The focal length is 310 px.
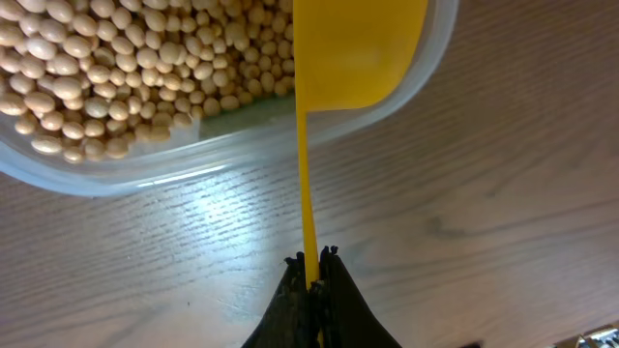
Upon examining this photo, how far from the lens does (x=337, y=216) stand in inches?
8.85

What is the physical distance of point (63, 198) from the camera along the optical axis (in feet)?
0.584

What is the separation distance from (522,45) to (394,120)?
93mm

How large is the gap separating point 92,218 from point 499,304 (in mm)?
370

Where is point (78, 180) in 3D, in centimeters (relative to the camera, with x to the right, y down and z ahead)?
(-7.5, 0.3, 10.3)

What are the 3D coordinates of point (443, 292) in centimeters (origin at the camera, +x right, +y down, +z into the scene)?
(12.8, 11.2, 29.1)

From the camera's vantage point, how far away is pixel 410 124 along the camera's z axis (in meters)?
0.204

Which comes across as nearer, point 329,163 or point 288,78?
point 288,78

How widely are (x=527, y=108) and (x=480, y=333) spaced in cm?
25.2

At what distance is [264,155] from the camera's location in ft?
0.382

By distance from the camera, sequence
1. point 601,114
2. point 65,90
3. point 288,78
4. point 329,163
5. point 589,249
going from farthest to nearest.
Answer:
point 589,249 > point 601,114 > point 329,163 > point 288,78 > point 65,90

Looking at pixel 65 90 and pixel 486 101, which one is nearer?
pixel 65 90

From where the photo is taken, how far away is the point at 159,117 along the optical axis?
0.384ft

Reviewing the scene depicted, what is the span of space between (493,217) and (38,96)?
0.296 m

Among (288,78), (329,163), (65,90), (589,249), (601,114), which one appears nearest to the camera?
(65,90)

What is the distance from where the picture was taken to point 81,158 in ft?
0.346

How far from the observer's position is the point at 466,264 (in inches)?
11.01

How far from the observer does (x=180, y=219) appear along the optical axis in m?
0.201

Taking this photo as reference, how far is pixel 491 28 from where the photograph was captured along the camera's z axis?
0.186 metres

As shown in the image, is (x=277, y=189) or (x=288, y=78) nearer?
(x=288, y=78)

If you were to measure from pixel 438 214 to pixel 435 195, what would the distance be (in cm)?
1.9

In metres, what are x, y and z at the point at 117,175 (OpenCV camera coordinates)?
(-0.065, 0.001, 0.107)

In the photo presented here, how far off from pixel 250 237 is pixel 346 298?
15.8 centimetres
